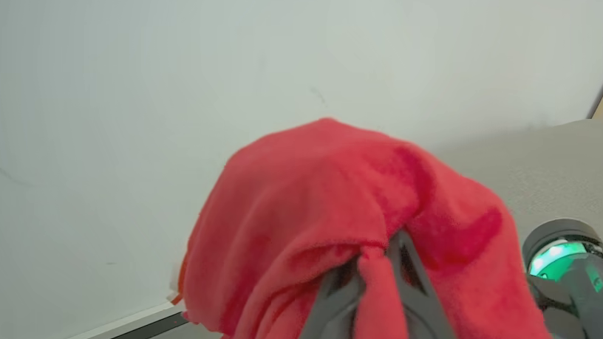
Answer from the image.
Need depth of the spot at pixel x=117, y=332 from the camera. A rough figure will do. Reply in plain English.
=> 641 mm from the camera.
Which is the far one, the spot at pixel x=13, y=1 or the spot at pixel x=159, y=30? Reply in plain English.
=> The spot at pixel x=159, y=30 is the farther one.
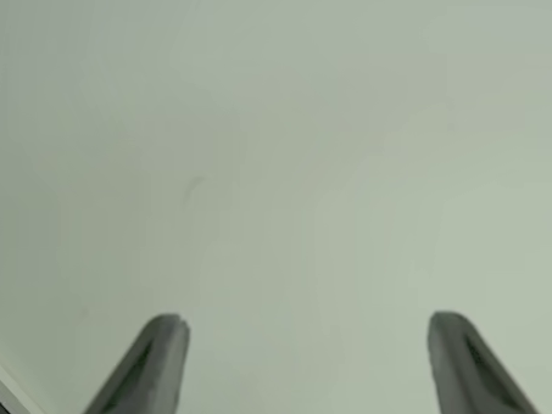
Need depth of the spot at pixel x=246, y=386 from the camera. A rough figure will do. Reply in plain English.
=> 661 mm from the camera.
